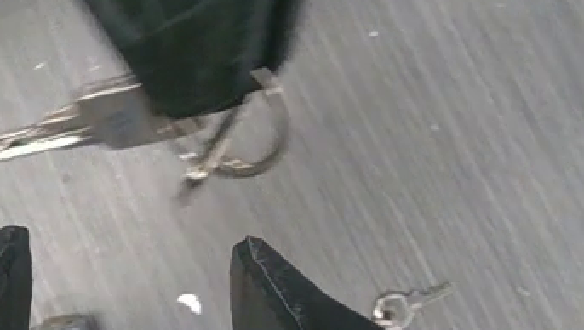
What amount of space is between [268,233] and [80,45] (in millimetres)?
110

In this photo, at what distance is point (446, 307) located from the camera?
308 mm

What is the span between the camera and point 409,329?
1.007 feet

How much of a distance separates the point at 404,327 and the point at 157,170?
0.382 ft

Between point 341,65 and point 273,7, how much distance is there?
0.745ft

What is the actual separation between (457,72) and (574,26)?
0.158 ft

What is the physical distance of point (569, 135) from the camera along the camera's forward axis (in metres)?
0.314

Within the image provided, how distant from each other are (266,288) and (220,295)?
7.62 inches

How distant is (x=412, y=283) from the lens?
0.307 metres

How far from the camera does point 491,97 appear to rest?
31.2 cm

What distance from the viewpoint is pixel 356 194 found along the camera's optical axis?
0.306 meters

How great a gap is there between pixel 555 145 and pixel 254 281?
22.4cm

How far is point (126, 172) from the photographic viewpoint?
0.299 metres

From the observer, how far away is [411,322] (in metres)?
0.307

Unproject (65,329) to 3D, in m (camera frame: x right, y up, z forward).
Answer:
(-0.088, -0.064, 0.277)

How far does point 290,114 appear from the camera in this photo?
30.5 cm

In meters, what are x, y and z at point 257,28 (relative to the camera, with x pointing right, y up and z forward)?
(-0.004, 0.015, 0.082)

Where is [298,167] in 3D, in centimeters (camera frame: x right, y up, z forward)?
(0.1, -0.1, 30.5)
